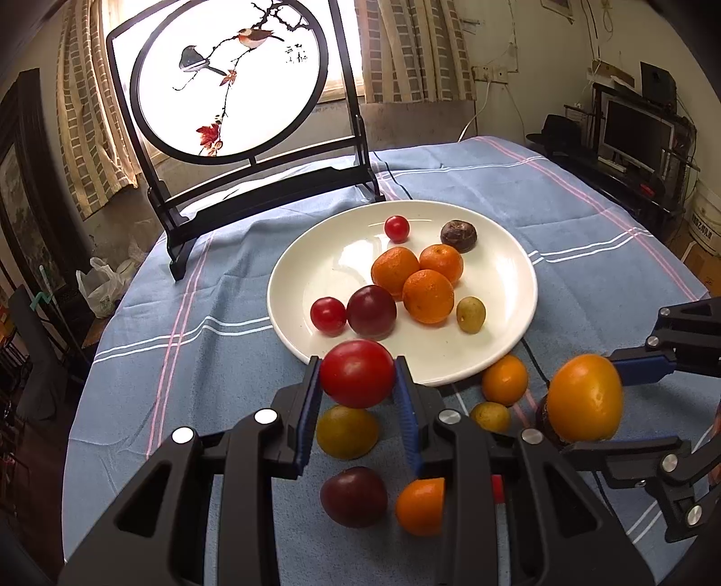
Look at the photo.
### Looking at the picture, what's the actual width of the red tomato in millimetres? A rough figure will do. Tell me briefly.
Close to 30mm.

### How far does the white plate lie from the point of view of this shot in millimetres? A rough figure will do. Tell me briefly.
Close to 242mm.

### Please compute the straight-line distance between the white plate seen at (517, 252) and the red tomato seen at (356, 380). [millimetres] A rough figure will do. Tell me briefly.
About 227mm, straight-line.

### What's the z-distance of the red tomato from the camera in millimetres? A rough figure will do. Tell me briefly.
Maybe 102mm.

